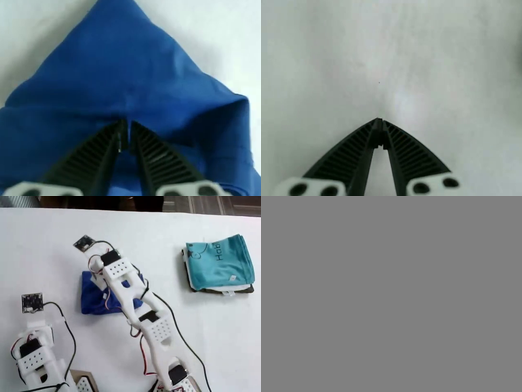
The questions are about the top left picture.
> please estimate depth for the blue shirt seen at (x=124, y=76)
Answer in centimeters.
13.7 centimeters
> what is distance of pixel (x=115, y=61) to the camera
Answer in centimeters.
13.7 centimeters
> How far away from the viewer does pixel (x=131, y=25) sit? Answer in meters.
0.136 meters
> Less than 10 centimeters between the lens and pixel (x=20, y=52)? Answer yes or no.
no
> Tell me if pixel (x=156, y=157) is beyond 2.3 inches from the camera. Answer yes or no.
yes
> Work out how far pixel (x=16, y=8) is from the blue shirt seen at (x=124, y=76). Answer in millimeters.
85 millimeters
